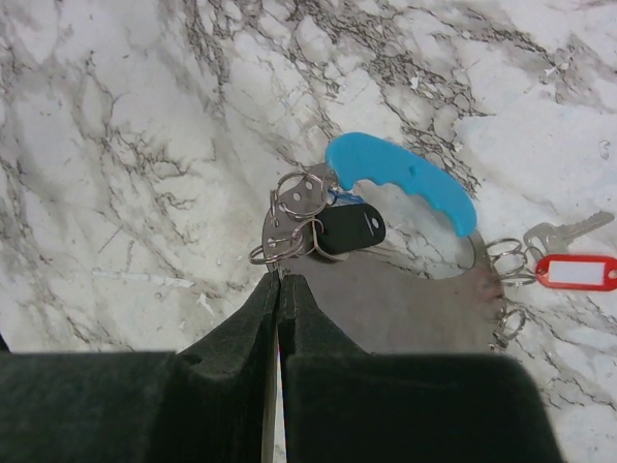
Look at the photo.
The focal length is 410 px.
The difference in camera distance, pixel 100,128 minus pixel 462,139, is 2.6 inches.
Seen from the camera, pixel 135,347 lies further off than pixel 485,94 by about 1.8 inches.
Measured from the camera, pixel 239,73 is 12.5 inches away.
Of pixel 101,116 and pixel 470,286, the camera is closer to pixel 470,286.
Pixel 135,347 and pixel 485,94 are 12.6 inches apart.
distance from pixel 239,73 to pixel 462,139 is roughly 6.9 inches
